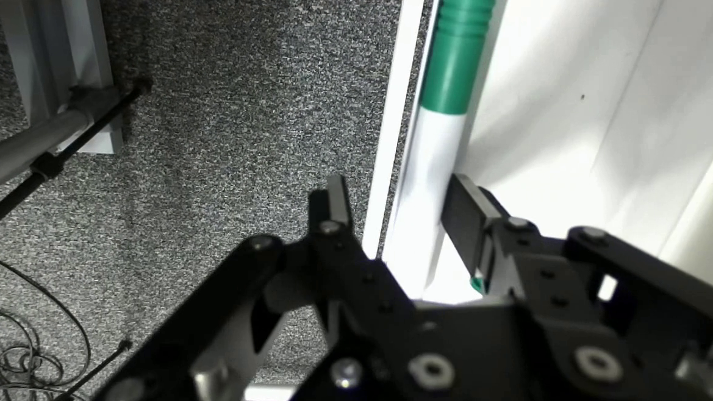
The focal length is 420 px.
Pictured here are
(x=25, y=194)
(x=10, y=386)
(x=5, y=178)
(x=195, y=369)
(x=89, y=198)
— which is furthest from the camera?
(x=10, y=386)

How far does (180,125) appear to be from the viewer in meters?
0.804

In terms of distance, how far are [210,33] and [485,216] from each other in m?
0.734

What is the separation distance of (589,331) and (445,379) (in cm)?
3.2

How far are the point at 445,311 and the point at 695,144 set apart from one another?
0.113 meters

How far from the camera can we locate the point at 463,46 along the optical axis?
0.441 ft

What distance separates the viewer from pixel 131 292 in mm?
967

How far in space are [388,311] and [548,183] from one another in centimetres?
11.2

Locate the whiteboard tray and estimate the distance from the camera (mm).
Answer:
(540,110), 161 mm

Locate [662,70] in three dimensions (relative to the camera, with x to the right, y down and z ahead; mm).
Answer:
(104, -44, 148)

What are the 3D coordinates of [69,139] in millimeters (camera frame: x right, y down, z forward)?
(-452, -97, 641)

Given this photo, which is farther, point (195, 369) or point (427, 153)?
point (427, 153)

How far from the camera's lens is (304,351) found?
1.098 meters

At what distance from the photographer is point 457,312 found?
97mm

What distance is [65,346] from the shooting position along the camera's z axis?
1.024 m

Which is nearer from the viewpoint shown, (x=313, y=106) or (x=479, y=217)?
(x=479, y=217)

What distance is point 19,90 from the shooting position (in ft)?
2.300

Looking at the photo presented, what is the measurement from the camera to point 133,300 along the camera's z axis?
97.6 cm
